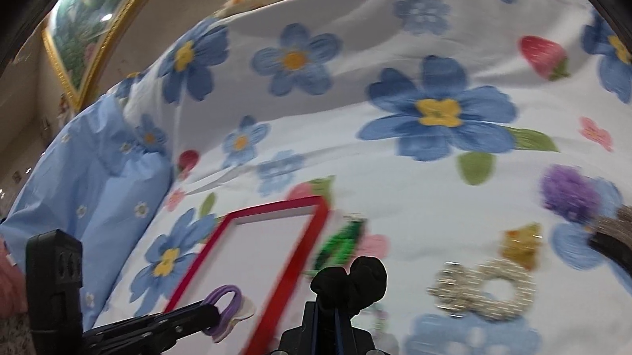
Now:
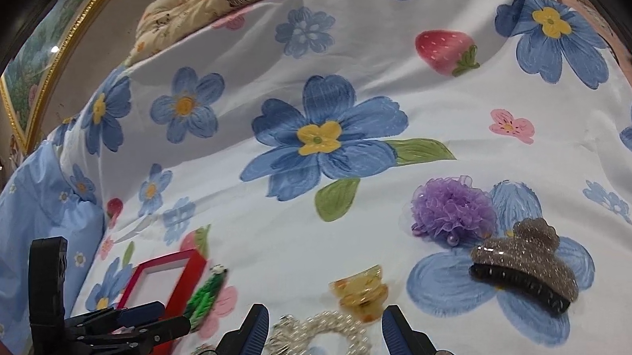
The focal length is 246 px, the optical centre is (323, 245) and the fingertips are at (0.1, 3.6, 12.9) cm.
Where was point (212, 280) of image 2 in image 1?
[351, 228]
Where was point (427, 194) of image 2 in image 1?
[554, 175]
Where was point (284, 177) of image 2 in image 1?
[411, 142]
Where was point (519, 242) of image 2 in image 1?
[622, 223]
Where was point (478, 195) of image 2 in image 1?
[590, 184]
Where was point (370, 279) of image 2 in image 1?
[532, 232]
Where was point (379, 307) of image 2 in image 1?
[534, 259]
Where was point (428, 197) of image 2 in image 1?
[556, 178]
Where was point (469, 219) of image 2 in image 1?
[588, 201]
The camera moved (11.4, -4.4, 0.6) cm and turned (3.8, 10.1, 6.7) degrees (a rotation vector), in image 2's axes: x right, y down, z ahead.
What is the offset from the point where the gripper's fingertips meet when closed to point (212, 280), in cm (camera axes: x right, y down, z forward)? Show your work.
In image 1: (351, 228)
Lens distortion: too large to triangulate
Depth by eye ~ 27.4 cm
Right of the camera ~ -13.5 cm
Down from the camera ~ 4.3 cm
Offset = (right, down, depth) - fingertips = (-13.5, 4.3, 27.4) - (0.1, 3.6, 12.9) = (-13.6, 0.7, 14.5) cm
Between the fingers? no
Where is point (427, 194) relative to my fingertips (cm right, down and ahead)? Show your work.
In image 1: (554, 175)
Lens distortion: too large to triangulate
Depth by eye ~ 20.9 cm
Right of the camera ~ 9.6 cm
Down from the camera ~ -4.8 cm
Offset = (right, down, depth) - fingertips = (9.6, -4.8, 20.9) - (0.1, 3.6, 12.9) = (9.5, -8.4, 8.0) cm
Between the fingers? no
